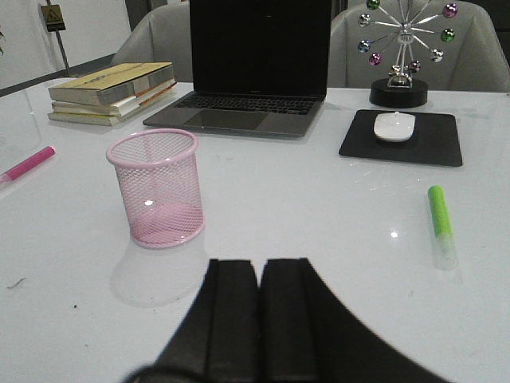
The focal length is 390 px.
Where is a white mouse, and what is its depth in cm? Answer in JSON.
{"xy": [392, 127], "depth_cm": 59.8}
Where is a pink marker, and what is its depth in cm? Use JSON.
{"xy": [45, 153], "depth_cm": 61.2}
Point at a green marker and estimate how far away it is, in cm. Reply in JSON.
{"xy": [445, 249], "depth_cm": 37.5}
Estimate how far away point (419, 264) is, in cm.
36.4
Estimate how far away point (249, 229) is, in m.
0.427
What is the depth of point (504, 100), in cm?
74.1
